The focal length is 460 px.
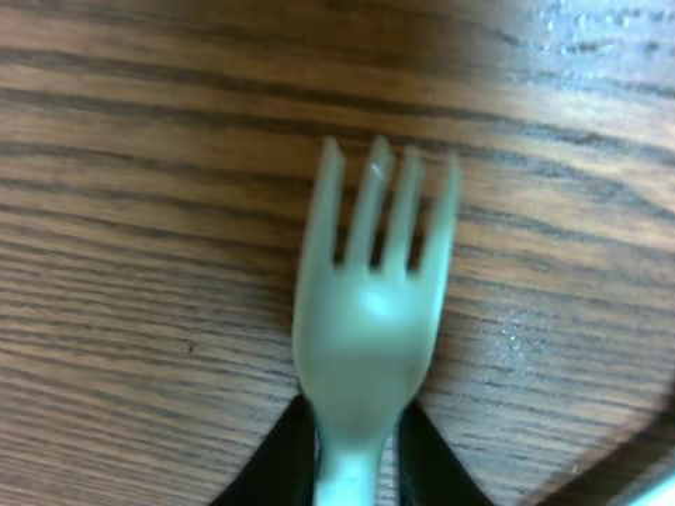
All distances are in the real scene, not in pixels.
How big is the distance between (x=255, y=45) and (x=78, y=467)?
0.112 metres

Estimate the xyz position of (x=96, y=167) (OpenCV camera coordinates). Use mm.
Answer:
(-43, -15, 83)

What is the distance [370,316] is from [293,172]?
0.029 metres

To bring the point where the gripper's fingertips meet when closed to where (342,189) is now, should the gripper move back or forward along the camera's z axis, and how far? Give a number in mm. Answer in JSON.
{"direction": "back", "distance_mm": 19}

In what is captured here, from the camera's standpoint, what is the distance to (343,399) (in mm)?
89

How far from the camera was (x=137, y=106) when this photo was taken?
7.7 cm

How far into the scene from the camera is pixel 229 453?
107 mm

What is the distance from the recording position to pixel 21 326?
0.101 m

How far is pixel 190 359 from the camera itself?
3.83 inches

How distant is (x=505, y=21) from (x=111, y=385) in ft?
0.345

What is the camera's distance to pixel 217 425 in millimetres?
104

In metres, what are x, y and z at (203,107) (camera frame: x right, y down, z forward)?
(-0.022, -0.024, 0.075)

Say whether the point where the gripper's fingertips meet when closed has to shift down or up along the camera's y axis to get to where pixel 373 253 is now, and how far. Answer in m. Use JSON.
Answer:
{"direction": "up", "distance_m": 0.034}

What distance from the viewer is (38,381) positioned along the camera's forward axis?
0.107m

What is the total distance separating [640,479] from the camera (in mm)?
91

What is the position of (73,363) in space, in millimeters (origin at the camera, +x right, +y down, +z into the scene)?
(-58, 24, 103)

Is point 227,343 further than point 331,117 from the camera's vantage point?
Yes

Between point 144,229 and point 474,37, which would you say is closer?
point 474,37

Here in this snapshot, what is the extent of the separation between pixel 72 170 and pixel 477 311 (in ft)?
0.253

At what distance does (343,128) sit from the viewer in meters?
0.072

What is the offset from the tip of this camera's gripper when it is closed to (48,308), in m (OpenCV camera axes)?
(-0.064, -0.022, 0.003)

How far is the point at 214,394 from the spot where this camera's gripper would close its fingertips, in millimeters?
31

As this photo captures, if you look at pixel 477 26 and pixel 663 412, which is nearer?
pixel 477 26
